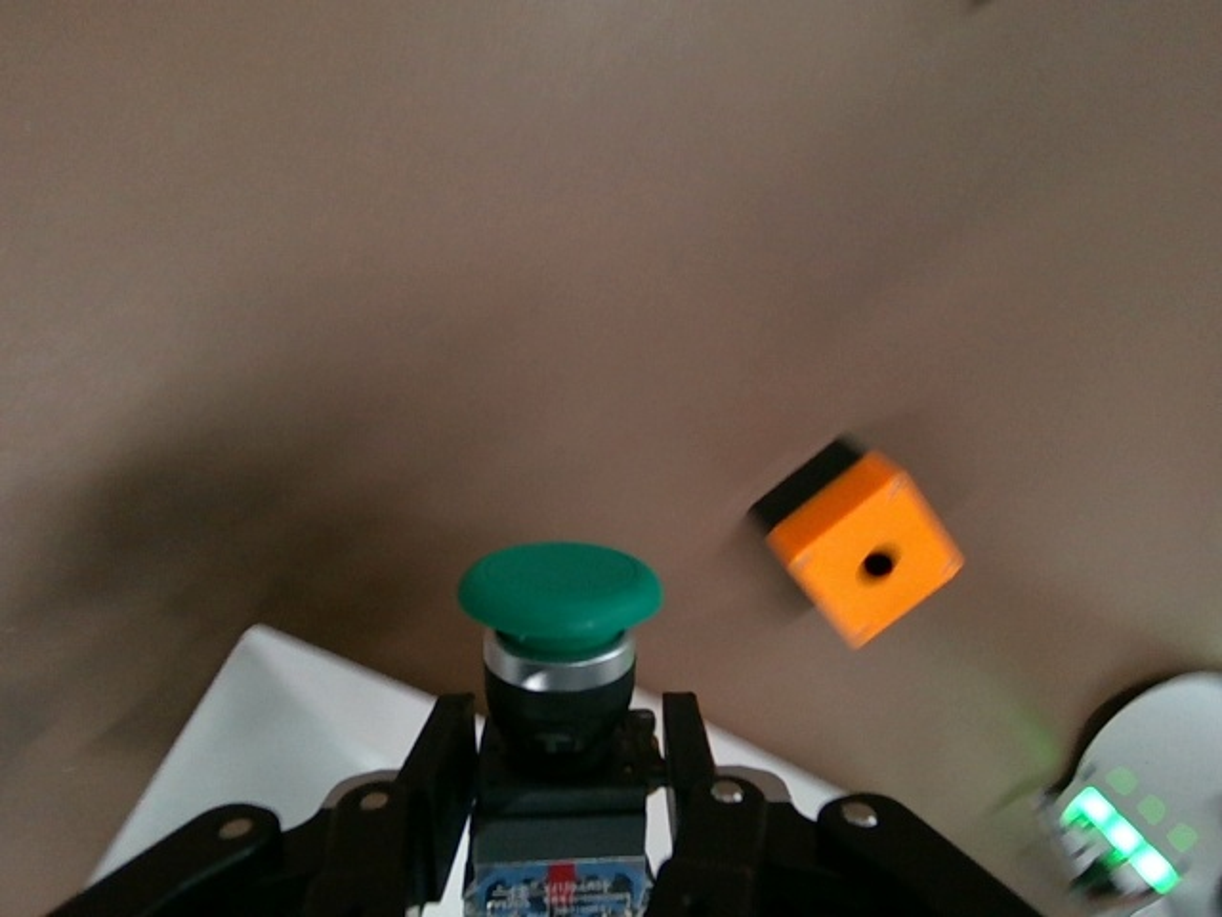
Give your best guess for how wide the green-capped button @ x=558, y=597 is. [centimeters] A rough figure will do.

4 centimeters.

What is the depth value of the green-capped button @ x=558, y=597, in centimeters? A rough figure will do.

13 centimeters.

